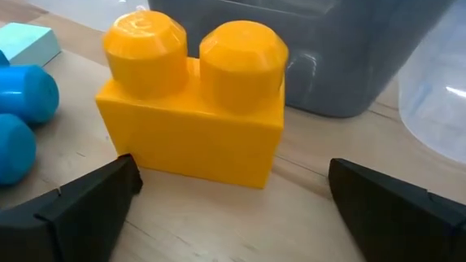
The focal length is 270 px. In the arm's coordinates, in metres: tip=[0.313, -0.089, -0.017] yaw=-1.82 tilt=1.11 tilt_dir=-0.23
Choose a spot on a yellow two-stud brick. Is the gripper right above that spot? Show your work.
Yellow two-stud brick: pixel (191, 109)
Where the gripper would land: (233, 168)
Error right in the image ≈ -0.014 m
Error up in the image ≈ -0.001 m
Image right, in the arm's axes = (cos(yaw), sin(yaw)) = (cos(-1.82), sin(-1.82)) = (-0.247, -0.969)
Image up, in the arm's axes = (-sin(yaw), cos(yaw)) = (0.969, -0.247)
Move = error right × image right + error up × image up = -0.014 × (-0.247, -0.969) + (-0.001) × (0.969, -0.247) = (0.002, 0.014) m
Target = tip + move = (0.313, -0.089) + (0.002, 0.014) = (0.315, -0.075) m
Length of the move = √(0.002² + 0.014²) = 0.014 m
Lined up (within 0.02 m)? 0.014 < 0.02, so yes
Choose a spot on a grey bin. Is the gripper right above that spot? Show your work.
Grey bin: pixel (330, 32)
Where the gripper would land: (233, 168)
Error right in the image ≈ 0.039 m
Error up in the image ≈ 0.036 m
Image right, in the arm's axes = (cos(yaw), sin(yaw)) = (cos(-1.82), sin(-1.82)) = (-0.247, -0.969)
Image up, in the arm's axes = (-sin(yaw), cos(yaw)) = (0.969, -0.247)
Move = error right × image right + error up × image up = 0.039 × (-0.247, -0.969) + 0.036 × (0.969, -0.247) = (0.025, -0.047) m
Target = tip + move = (0.313, -0.089) + (0.025, -0.047) = (0.338, -0.136) m
Length of the move = √(0.025² + (-0.047)²) = 0.053 m
Lined up (within 0.02 m)? 0.053 ≥ 0.02, so no
